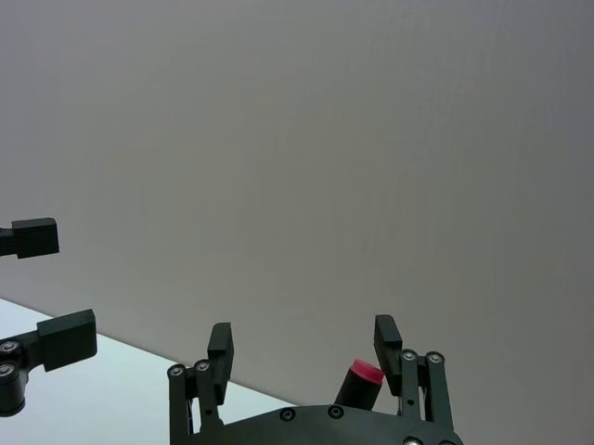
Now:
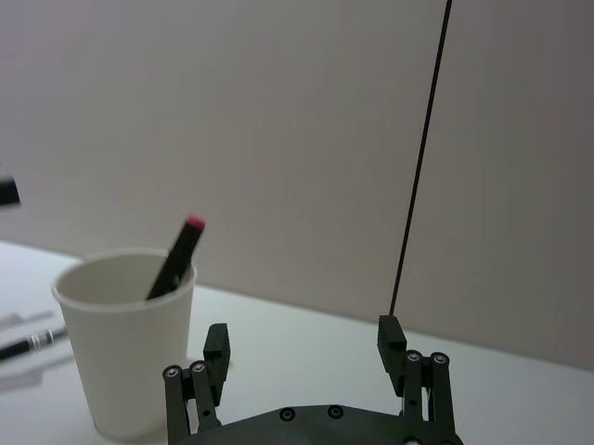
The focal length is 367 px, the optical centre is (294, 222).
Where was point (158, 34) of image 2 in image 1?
[276, 79]
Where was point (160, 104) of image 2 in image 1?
[266, 167]
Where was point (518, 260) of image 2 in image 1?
out of view
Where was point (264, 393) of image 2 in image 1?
out of view
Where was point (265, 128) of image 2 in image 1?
[416, 211]
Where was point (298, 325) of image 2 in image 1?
out of view
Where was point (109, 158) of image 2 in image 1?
[184, 228]
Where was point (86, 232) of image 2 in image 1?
[141, 314]
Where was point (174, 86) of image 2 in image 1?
[289, 146]
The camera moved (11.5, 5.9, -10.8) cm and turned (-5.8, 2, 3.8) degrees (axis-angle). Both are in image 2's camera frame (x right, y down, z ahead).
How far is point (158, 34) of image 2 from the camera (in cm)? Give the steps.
Match in image 1: (276, 79)
Lens distortion: small
With the camera's turn undone = (276, 79) rotated by (5.8, -2, -3.8) degrees = (251, 36)
Disparity in x = 251 − 158 = 93 px
Pixels from centre = 251 − 294 = -43 px
Depth = (focal length × move right − pixels from centre × move ahead) ÷ disparity = (367 × 11.5 − (-43) × (-10.8)) ÷ 93 = (4220.5 − 464.4) ÷ 93 = 3756.1 ÷ 93 = 40.4 cm
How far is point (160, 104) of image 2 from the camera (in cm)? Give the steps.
Match in image 1: (266, 167)
Lens distortion: small
With the camera's turn undone = (266, 167) rotated by (5.8, -2, -3.8) degrees = (247, 131)
Disparity in x = 247 − 160 = 87 px
Pixels from centre = 247 − 294 = -47 px
Depth = (focal length × move right − pixels from centre × move ahead) ÷ disparity = (367 × 11.5 − (-47) × (-10.8)) ÷ 87 = (4220.5 − 507.6) ÷ 87 = 3712.9 ÷ 87 = 42.7 cm
